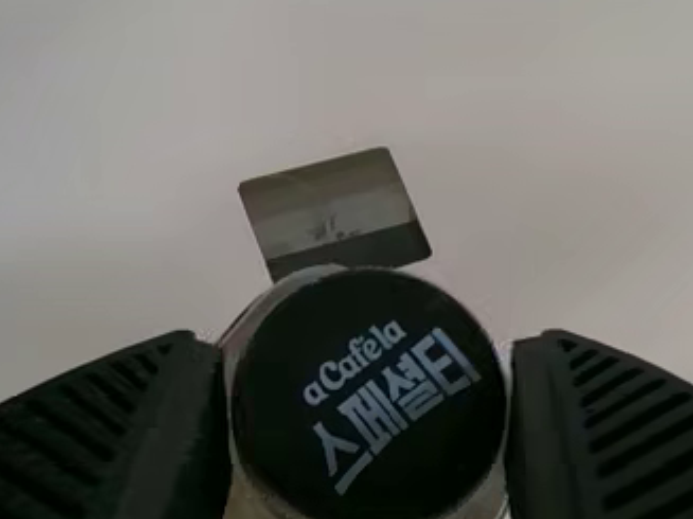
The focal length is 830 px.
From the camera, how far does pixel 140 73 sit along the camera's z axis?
336 mm

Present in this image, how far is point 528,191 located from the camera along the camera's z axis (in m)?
0.332

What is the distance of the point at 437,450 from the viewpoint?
0.112 m

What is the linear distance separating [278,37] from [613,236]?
161 mm

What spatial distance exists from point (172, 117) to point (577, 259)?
0.168 m

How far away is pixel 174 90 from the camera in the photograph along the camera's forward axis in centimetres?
33.5

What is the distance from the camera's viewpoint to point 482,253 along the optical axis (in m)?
0.318

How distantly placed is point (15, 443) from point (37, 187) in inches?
9.07

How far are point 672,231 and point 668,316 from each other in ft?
0.126

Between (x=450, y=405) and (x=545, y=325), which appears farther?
(x=545, y=325)

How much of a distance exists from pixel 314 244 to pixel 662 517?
238mm

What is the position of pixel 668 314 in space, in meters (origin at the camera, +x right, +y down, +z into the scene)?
(0.127, 0.022, 0.315)

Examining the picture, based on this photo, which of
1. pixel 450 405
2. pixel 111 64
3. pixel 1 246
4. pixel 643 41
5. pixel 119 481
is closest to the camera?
pixel 119 481

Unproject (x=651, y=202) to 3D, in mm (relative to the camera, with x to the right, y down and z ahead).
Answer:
(128, -24, 336)

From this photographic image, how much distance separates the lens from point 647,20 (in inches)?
14.81

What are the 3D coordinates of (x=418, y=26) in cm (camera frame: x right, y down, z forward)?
(3.2, -10.1, 36.0)

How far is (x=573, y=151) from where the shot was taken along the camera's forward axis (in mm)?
342

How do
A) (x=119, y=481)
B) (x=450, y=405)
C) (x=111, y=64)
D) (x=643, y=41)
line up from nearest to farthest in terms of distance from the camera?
1. (x=119, y=481)
2. (x=450, y=405)
3. (x=111, y=64)
4. (x=643, y=41)

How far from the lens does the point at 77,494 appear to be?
0.090 m

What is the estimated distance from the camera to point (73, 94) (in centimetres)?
32.9

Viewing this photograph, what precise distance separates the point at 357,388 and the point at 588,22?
1.009 feet

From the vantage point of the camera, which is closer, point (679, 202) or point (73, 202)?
point (73, 202)

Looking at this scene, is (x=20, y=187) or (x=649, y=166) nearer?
(x=20, y=187)
